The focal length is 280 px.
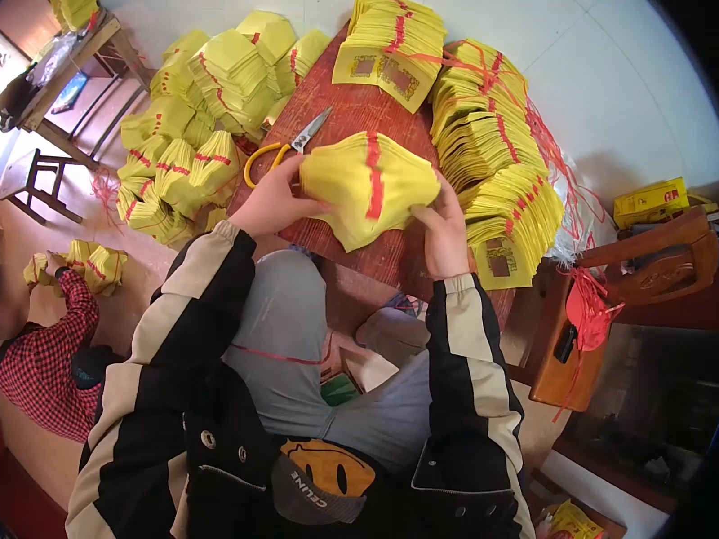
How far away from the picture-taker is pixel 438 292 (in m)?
0.385

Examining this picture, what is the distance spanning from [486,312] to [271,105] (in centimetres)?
87.6

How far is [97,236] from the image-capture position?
75.3 centimetres

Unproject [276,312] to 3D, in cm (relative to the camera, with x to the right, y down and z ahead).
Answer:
(-11.3, 6.0, 36.3)

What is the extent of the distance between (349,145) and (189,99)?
2.470 feet

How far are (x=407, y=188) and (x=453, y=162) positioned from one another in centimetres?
19.2

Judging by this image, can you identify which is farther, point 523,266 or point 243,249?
point 523,266

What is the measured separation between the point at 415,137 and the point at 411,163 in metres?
0.194

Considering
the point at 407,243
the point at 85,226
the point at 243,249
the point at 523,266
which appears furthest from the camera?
the point at 85,226

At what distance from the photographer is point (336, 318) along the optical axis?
0.928 metres

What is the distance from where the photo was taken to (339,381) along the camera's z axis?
578 mm

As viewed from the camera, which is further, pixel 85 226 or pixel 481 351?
pixel 85 226

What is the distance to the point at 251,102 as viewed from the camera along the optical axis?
68.3cm

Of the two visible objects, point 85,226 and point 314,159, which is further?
point 85,226

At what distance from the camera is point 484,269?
20.18 inches

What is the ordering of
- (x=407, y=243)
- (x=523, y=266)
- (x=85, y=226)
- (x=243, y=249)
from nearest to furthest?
(x=243, y=249)
(x=523, y=266)
(x=407, y=243)
(x=85, y=226)

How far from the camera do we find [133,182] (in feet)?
1.904

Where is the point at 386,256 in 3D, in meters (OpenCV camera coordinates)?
(0.050, -0.023, 0.496)

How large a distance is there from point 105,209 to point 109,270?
32.3 centimetres

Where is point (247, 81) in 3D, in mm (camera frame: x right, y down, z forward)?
(-293, -531, 587)

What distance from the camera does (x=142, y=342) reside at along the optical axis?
0.779 ft

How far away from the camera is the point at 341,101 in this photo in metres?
0.492

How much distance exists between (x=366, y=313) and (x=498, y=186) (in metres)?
0.648
